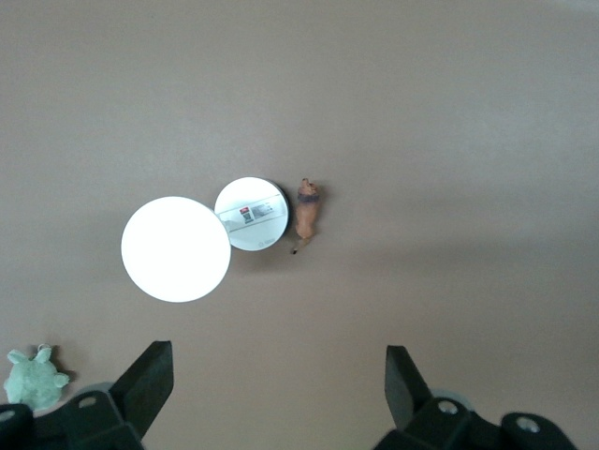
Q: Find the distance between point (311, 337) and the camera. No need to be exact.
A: 64 centimeters.
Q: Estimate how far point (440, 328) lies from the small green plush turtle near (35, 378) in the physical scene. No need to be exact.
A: 72 centimeters.
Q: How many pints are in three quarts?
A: There are six pints in three quarts.
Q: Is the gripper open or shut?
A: The gripper is open.
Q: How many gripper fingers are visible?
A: There are two gripper fingers visible.
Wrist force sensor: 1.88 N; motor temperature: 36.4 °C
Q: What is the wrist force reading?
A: 1.88 N
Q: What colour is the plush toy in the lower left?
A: Pale mint green
